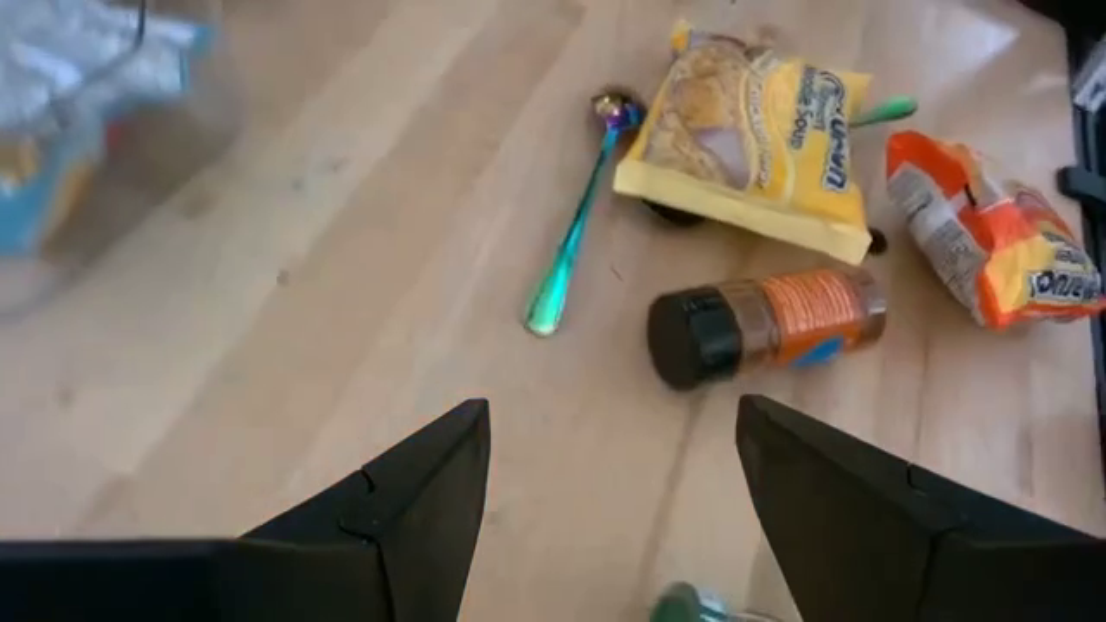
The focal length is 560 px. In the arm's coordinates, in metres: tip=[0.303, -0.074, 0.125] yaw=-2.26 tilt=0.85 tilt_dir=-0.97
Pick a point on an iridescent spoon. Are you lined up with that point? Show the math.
Iridescent spoon: pixel (616, 106)
Going straight down, the gripper lands at: (488, 504)
Offset right in the image ~ 0.060 m
Offset up in the image ~ 0.218 m
Image right, in the arm's axes = (cos(yaw), sin(yaw)) = (cos(-2.26), sin(-2.26)) = (-0.636, -0.772)
Image up, in the arm's axes = (-sin(yaw), cos(yaw)) = (0.772, -0.636)
Move = offset right * image right + offset up * image up = 0.060 * (-0.636, -0.772) + 0.218 * (0.772, -0.636) = (0.130, -0.185) m
Goal = tip + move = (0.303, -0.074) + (0.130, -0.185) = (0.433, -0.259) m
Distance to move = sqrt(0.130**2 + (-0.185)**2) = 0.226 m
Lined up (within 0.02 m)? 0.226 >= 0.02, so no
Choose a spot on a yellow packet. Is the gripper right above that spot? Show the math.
Yellow packet: pixel (735, 158)
Going straight down, the gripper lands at: (488, 504)
Offset right in the image ~ 0.102 m
Offset up in the image ~ 0.156 m
Image right, in the arm's axes = (cos(yaw), sin(yaw)) = (cos(-2.26), sin(-2.26)) = (-0.636, -0.772)
Image up, in the arm's axes = (-sin(yaw), cos(yaw)) = (0.772, -0.636)
Move = offset right * image right + offset up * image up = 0.102 * (-0.636, -0.772) + 0.156 * (0.772, -0.636) = (0.056, -0.178) m
Goal = tip + move = (0.303, -0.074) + (0.056, -0.178) = (0.359, -0.252) m
Distance to move = sqrt(0.056**2 + (-0.178)**2) = 0.187 m
Lined up (within 0.02 m)? 0.187 >= 0.02, so no
